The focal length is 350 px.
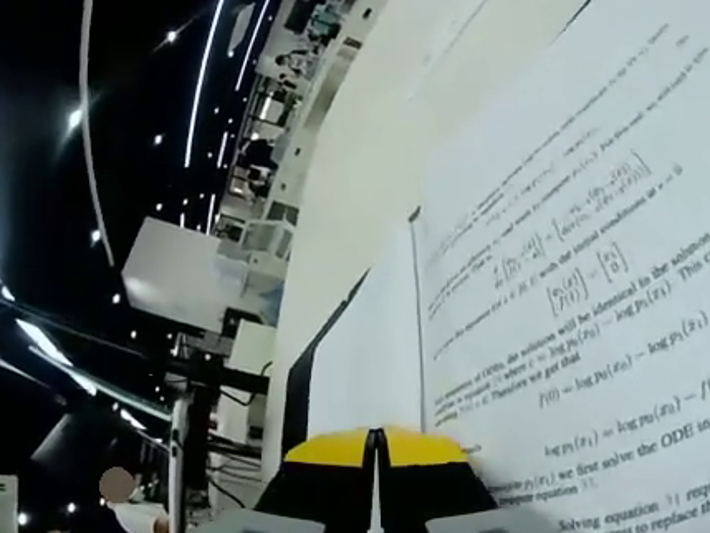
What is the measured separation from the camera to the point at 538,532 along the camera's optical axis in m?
0.047

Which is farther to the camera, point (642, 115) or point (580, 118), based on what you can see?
point (580, 118)

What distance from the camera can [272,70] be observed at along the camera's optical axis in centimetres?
524.7

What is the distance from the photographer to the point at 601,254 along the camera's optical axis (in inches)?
2.65

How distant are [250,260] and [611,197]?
3.601 m

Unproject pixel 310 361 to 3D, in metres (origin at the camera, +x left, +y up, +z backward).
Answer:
(0.042, -0.088, -0.314)

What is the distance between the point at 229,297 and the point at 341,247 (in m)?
4.113

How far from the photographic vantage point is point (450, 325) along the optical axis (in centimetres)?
11.7

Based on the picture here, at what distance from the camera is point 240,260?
3565 millimetres

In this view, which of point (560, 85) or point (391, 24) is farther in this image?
point (391, 24)

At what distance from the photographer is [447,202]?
145 millimetres

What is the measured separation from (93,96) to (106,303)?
2711 millimetres

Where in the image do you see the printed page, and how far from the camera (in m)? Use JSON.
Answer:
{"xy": [619, 287], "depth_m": 0.060}

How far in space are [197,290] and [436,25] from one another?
4.333 m

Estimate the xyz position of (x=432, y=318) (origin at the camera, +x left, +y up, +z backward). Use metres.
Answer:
(-0.030, -0.020, -0.130)

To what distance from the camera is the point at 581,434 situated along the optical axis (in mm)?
57

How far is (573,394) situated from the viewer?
6.4cm

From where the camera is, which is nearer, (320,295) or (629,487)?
(629,487)
